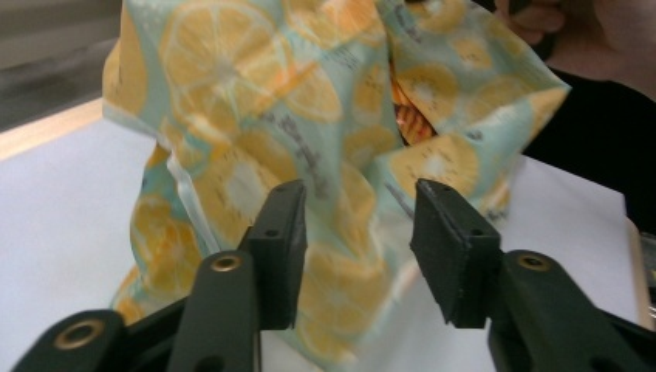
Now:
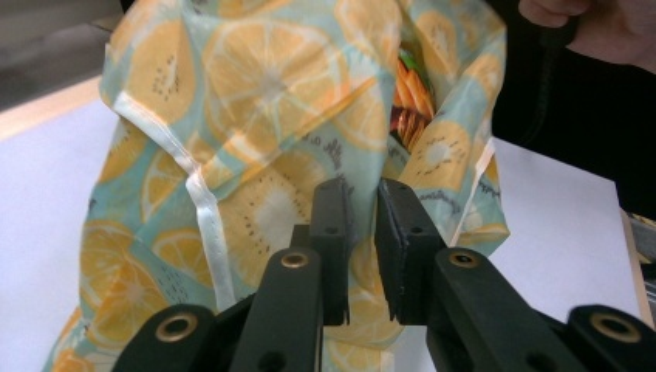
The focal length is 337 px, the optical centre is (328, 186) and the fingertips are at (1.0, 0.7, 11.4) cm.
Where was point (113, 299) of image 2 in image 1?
[161, 257]
